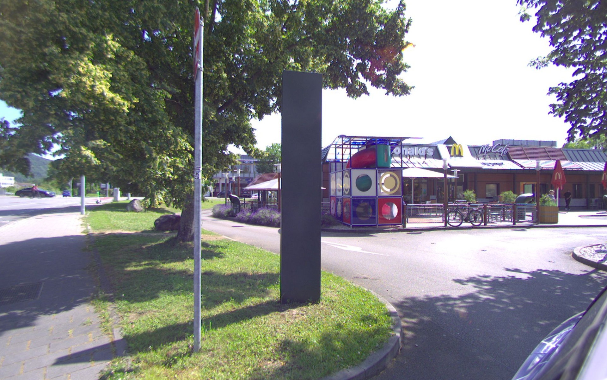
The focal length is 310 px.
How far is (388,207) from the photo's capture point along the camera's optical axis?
16.7 metres

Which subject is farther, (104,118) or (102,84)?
(104,118)

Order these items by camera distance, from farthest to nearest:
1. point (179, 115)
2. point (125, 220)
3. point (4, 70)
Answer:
1. point (125, 220)
2. point (179, 115)
3. point (4, 70)

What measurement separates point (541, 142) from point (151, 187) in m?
36.5

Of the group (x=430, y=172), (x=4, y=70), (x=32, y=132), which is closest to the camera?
(x=4, y=70)

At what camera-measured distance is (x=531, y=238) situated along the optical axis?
35.4 feet

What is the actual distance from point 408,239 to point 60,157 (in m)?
9.97

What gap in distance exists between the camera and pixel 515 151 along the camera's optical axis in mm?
26681

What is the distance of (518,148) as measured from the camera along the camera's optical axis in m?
27.0

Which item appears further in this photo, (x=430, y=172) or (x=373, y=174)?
(x=430, y=172)

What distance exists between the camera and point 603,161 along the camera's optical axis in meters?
27.5

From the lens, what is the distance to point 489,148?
2561 cm

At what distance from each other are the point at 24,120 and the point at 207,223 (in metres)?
14.0

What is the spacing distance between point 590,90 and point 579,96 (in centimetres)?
42

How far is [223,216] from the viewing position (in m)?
20.9

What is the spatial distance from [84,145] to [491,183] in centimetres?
3145

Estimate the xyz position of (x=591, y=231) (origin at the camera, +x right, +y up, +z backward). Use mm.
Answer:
(11757, -1740, -12653)

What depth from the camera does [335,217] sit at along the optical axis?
14.9 m

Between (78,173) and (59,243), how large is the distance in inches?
233

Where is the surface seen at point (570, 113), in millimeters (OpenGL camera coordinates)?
(6295, 1623, -7295)

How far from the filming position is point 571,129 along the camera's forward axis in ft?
23.9

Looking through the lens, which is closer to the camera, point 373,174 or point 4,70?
point 4,70

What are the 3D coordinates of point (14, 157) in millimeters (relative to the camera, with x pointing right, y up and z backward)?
(-3278, 319, -3613)
